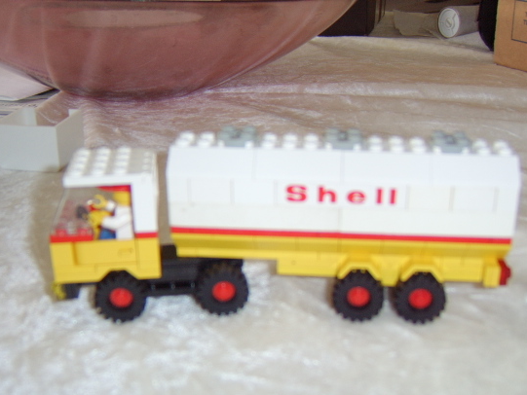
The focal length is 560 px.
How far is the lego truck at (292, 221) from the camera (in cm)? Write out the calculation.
Endpoints: (54, 224), (515, 224)
True size ≈ 18.8 cm
Size in pixels = 515 − 54 = 461 px
Depth = focal length × true size / size in pixels = 560 × 18.8 / 461 = 22.8 cm
